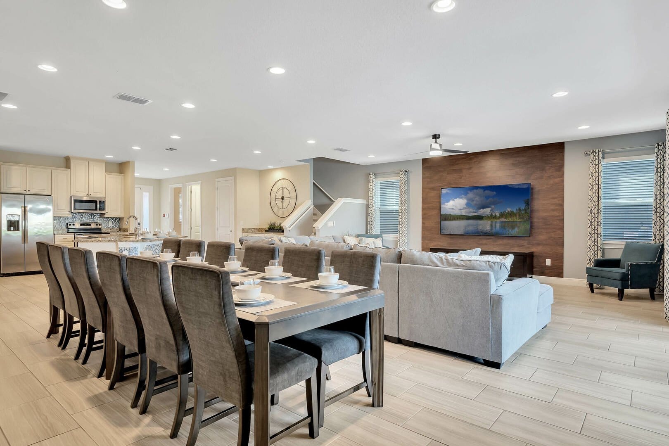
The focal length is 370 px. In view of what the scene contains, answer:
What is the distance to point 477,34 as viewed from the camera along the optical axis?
107 inches

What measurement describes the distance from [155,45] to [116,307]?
1985 mm

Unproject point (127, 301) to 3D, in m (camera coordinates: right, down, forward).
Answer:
(-1.27, 0.48, 2.26)

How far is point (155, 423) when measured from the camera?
7.02ft

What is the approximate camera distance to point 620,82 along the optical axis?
372cm

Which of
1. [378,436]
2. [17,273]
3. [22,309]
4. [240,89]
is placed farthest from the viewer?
[17,273]

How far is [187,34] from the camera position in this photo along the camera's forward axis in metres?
2.70

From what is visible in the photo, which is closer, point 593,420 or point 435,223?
point 593,420

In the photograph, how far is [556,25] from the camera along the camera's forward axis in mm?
2619

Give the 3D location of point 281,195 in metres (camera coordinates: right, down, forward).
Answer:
(-1.39, -0.73, 9.65)

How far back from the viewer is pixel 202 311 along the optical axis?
1.67 metres

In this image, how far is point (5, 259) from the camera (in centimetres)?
712

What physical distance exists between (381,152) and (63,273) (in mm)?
5732

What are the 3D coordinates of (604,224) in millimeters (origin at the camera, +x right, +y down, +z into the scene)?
(4633, 32, 6344)

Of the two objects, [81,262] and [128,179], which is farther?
[128,179]

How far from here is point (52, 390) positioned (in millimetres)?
2527

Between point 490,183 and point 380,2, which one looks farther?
point 490,183

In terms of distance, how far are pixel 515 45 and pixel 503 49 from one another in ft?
0.29

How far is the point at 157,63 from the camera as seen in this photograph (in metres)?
3.21

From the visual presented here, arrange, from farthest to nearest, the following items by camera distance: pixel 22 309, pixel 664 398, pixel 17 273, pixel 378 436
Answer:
pixel 17 273 → pixel 22 309 → pixel 664 398 → pixel 378 436

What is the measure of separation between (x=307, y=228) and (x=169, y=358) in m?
7.01

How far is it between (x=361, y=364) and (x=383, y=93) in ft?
9.00

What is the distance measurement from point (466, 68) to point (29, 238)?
8.48 meters
